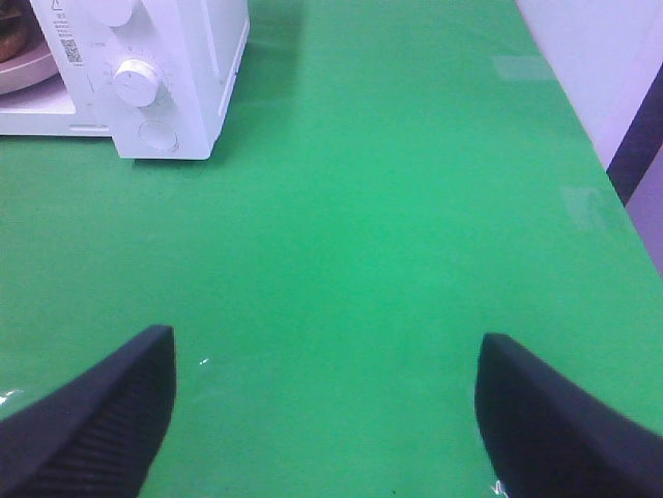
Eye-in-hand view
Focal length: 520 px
the microwave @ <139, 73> less than 600 millimeters from the end effector fingertips
Reply YES or NO.
Answer:
YES
the round button @ <155, 134> less than 190 millimeters from the end effector fingertips
Reply YES or NO.
Answer:
NO
